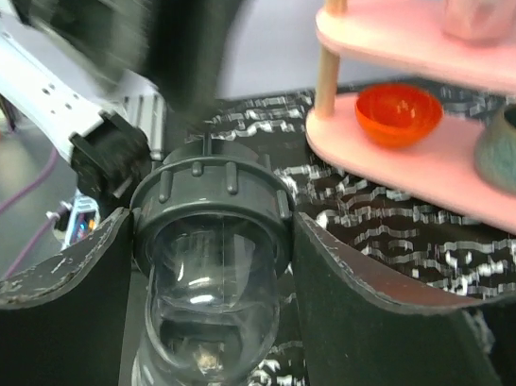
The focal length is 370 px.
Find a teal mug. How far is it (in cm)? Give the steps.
Pixel: (496, 150)
Opposite edges: (496, 114), (496, 187)
Size in the image = 187 - 114 = 73 px
Real size ≈ 8.7 cm
Depth = focal length · real size / size in the image = 370 · 8.7 / 73 = 44.1 cm
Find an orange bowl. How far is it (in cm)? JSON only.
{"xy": [398, 114], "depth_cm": 52.8}
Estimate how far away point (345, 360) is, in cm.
8.7
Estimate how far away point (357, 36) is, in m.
0.432
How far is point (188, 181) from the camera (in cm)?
12.9
